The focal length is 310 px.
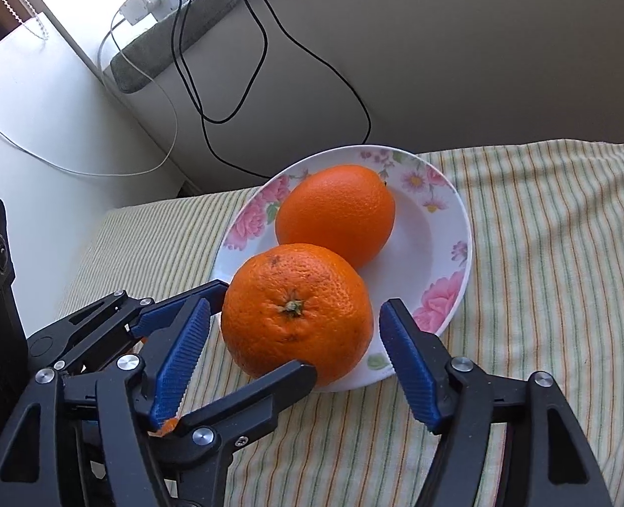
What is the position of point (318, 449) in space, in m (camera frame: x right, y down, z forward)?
(0.006, 0.120, 0.159)

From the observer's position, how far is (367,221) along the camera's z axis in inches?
6.53

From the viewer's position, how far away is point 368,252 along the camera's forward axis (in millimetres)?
173

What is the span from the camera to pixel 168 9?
12.81 inches

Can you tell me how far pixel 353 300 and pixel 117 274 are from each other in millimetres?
341

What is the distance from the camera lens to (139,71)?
388mm

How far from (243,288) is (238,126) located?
0.432 meters

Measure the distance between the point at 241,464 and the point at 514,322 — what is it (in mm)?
192

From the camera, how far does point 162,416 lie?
0.214 feet

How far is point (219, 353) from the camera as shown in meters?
0.224

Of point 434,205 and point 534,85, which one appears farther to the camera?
point 534,85

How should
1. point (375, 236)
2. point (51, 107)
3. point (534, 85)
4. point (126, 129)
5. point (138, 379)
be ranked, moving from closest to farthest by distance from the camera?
point (138, 379) → point (375, 236) → point (534, 85) → point (51, 107) → point (126, 129)

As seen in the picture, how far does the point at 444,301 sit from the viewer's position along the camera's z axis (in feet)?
0.490

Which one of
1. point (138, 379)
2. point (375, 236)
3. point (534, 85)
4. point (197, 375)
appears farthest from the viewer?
point (534, 85)

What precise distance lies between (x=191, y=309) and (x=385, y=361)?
0.326 feet

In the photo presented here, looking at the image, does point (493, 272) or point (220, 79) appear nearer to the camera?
point (493, 272)

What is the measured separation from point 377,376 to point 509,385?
0.259 feet

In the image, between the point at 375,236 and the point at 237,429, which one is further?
the point at 375,236

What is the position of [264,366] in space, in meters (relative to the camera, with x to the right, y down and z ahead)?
(-0.019, 0.047, 0.121)

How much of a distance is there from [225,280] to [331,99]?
1.064 ft

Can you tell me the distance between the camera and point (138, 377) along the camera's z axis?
6.8 centimetres

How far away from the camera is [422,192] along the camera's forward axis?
194mm

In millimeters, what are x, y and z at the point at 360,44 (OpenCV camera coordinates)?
(67, -264, 322)
